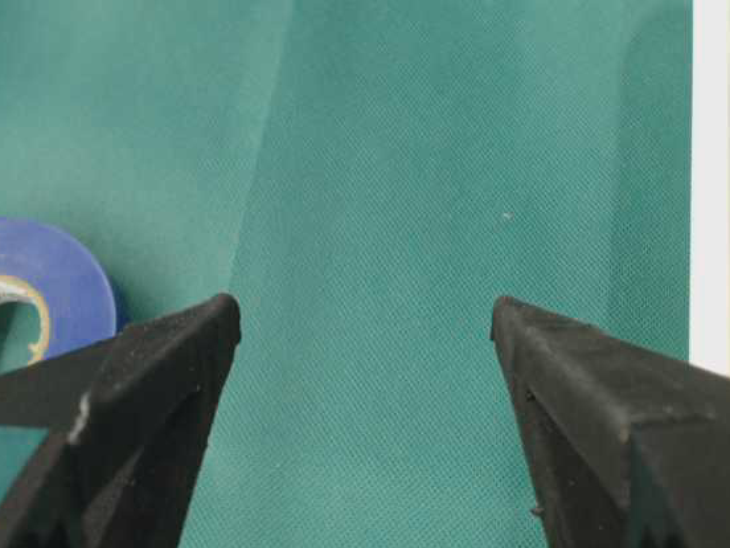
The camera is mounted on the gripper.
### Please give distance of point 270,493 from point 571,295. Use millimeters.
111 millimeters.

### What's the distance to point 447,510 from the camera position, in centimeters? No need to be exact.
25 centimeters.

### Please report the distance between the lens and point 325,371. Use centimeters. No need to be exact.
26 centimeters.

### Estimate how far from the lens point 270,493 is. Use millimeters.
250 millimeters.

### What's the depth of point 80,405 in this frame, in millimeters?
95 millimeters.

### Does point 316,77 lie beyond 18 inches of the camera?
No.

